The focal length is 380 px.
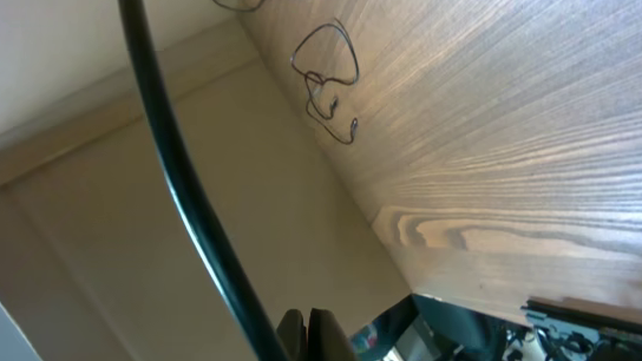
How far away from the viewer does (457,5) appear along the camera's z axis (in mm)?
384

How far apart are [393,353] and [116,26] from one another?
6.395 ft

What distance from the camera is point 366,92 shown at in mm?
614

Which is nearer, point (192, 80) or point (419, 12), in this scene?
point (419, 12)

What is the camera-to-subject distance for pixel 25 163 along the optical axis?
31.67 inches

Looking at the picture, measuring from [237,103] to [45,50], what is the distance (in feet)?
1.219

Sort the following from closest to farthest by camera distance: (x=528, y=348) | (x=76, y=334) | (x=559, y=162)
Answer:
(x=559, y=162) → (x=76, y=334) → (x=528, y=348)

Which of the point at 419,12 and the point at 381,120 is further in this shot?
the point at 381,120

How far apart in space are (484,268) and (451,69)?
33.4cm

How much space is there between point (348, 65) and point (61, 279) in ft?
2.411

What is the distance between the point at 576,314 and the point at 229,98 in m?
0.752

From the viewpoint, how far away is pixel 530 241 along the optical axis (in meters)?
0.483

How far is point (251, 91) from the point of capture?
891 mm

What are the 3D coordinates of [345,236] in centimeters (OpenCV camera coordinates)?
(5.7, 13.3, 90.7)

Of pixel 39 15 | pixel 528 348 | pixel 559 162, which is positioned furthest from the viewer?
pixel 528 348

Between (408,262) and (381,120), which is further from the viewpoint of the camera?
(408,262)

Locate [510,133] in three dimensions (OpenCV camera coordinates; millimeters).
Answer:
(204, -50, 416)

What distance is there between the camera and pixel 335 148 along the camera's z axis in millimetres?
845

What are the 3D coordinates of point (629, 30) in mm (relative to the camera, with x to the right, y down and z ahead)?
(219, -107, 277)

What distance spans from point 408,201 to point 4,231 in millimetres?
835

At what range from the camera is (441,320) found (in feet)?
5.560

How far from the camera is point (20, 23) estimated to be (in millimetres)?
561

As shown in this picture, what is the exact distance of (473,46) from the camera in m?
0.394
